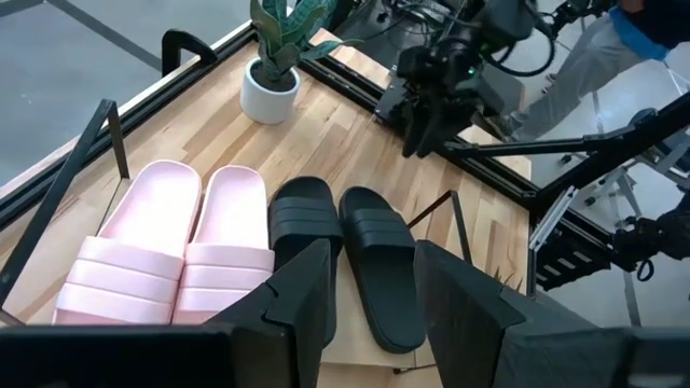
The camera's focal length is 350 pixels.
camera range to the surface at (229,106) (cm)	63.1
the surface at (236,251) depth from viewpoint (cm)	38.0
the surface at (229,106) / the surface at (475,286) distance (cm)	63.5
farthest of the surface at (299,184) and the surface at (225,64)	surface at (225,64)
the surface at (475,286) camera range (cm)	7.2
